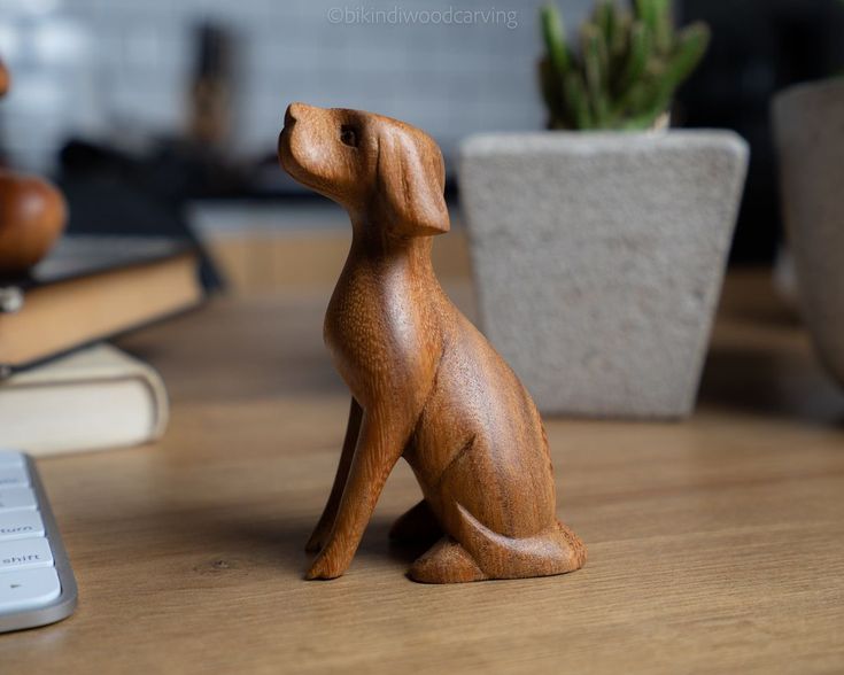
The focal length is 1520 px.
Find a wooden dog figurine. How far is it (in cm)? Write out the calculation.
Location: (420, 372)
Endpoints: (338, 110), (482, 579)
Span in pixels = √((482 − 338)² + (579 − 110)²) = 491 px
True span ≈ 10.2 cm
Distance from the camera = focal length × true span / span in pixels = 1520 × 10.2 / 491 = 31.6 cm
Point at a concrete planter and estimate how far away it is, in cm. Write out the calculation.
Location: (602, 260)
Endpoints: (593, 133), (616, 416)
Span in pixels = √((616 − 593)² + (416 − 133)²) = 284 px
True span ≈ 8.6 cm
Distance from the camera = focal length × true span / span in pixels = 1520 × 8.6 / 284 = 46.0 cm
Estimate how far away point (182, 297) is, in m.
0.597
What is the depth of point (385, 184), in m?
0.308
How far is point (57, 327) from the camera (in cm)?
45.0
